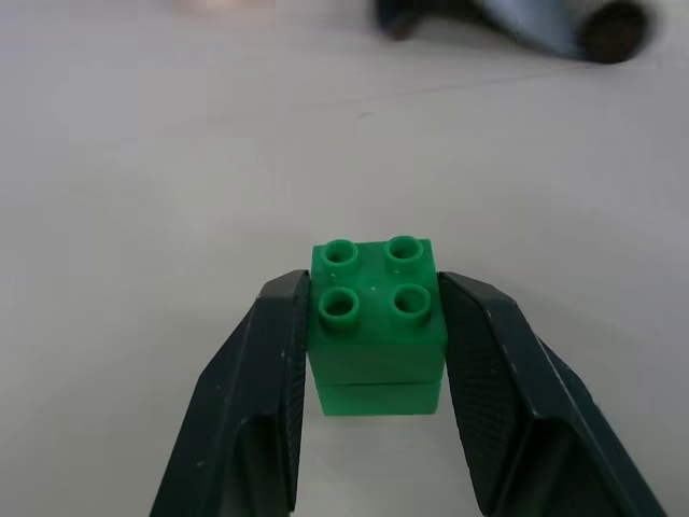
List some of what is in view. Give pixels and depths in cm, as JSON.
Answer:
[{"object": "green cube", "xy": [377, 324], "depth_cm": 9.2}]

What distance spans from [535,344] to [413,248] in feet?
0.136

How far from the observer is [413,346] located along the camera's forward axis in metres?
0.089

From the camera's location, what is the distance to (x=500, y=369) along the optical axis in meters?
0.065

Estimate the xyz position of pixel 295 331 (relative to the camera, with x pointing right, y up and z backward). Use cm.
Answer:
(-0.8, -1.2, -7.3)

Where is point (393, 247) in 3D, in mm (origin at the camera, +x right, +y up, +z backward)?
(12, 3, -102)

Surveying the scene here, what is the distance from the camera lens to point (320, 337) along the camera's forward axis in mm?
91

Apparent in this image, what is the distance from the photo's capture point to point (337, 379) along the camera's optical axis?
0.100 metres

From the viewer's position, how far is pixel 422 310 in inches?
3.47

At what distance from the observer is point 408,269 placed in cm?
9.8

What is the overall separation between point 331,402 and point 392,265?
3.8 centimetres

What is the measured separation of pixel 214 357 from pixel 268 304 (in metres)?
0.013

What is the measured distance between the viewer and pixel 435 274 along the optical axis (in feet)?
0.324

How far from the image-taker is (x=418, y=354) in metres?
0.091

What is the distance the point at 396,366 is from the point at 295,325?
31mm
